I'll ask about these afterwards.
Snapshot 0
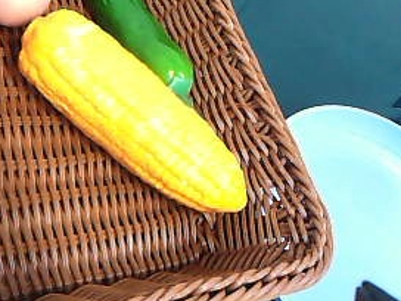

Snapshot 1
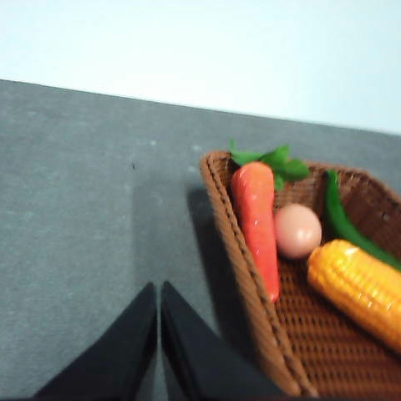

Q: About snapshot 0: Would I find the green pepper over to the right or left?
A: left
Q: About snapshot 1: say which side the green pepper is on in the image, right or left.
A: right
